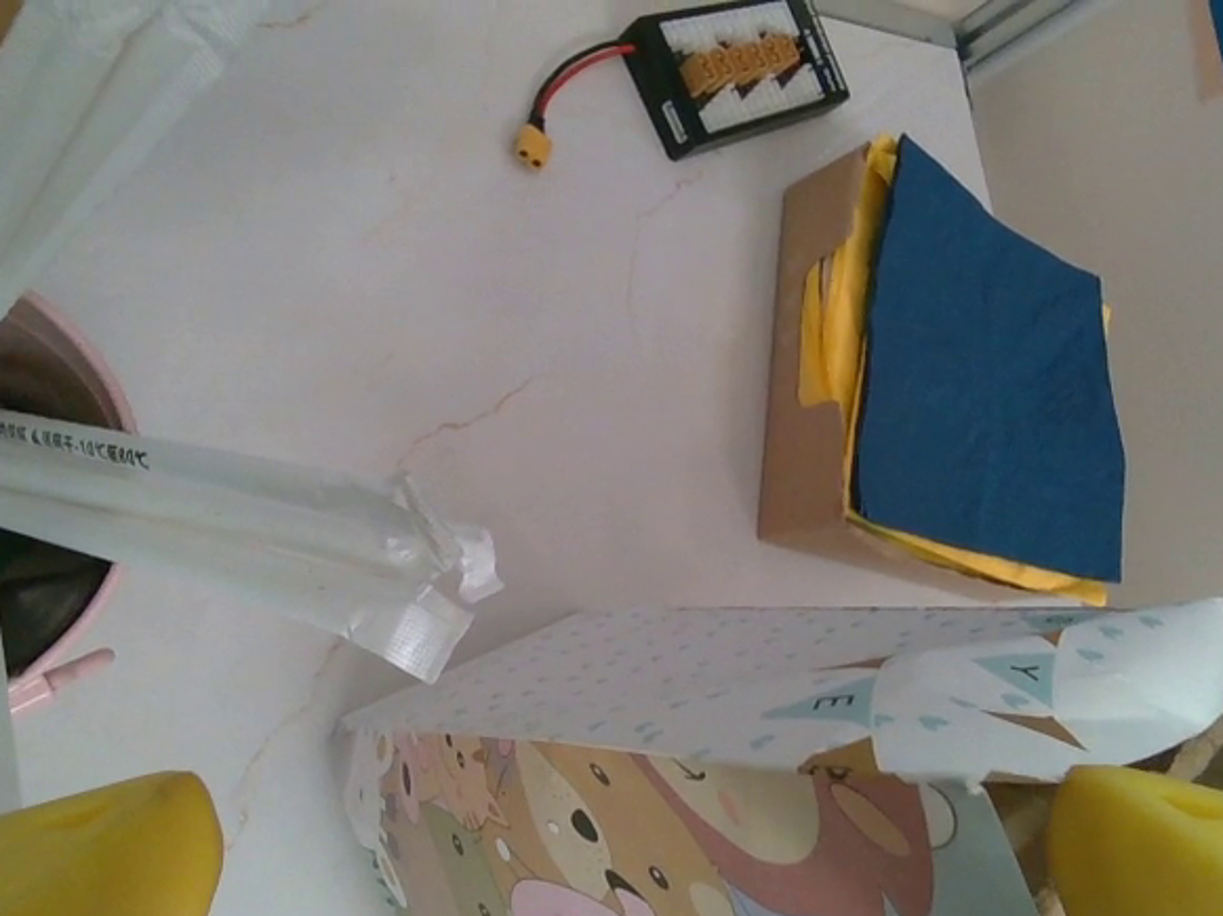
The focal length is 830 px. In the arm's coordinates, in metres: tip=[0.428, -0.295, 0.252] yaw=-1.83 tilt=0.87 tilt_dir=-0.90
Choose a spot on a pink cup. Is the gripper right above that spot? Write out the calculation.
Pink cup: pixel (47, 580)
Going straight down, the gripper lands at: (241, 727)
Offset right in the image ~ -0.059 m
Offset up in the image ~ 0.037 m
Image right, in the arm's axes = (cos(yaw), sin(yaw)) = (cos(-1.83), sin(-1.83)) = (-0.256, -0.967)
Image up, in the arm's axes = (-sin(yaw), cos(yaw)) = (0.967, -0.256)
Move = offset right * image right + offset up * image up = -0.059 * (-0.256, -0.967) + 0.037 * (0.967, -0.256) = (0.051, 0.048) m
Goal = tip + move = (0.428, -0.295) + (0.051, 0.048) = (0.479, -0.247) m
Distance to move = sqrt(0.051**2 + 0.048**2) = 0.070 m
Lined up (within 0.02 m)? 0.070 >= 0.02, so no
